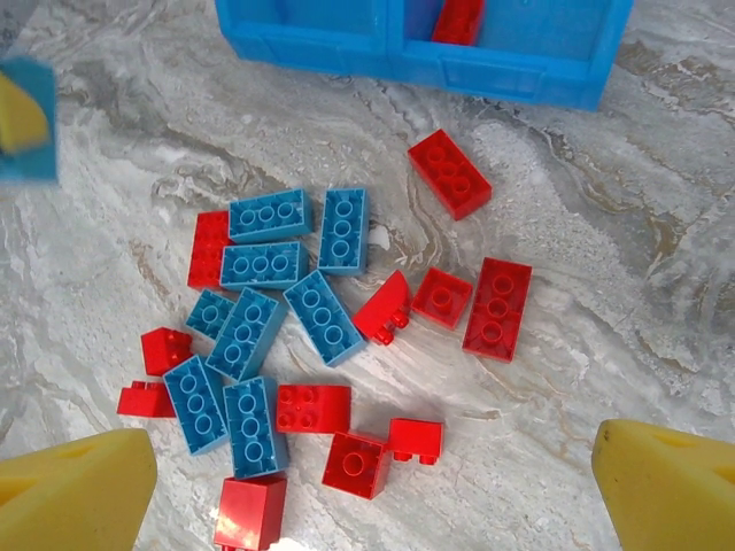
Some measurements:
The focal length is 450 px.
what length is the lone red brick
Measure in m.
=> About 0.066 meters.
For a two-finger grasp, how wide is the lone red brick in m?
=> Probably around 0.036 meters.
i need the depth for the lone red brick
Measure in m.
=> It's roughly 0.329 meters from the lens.
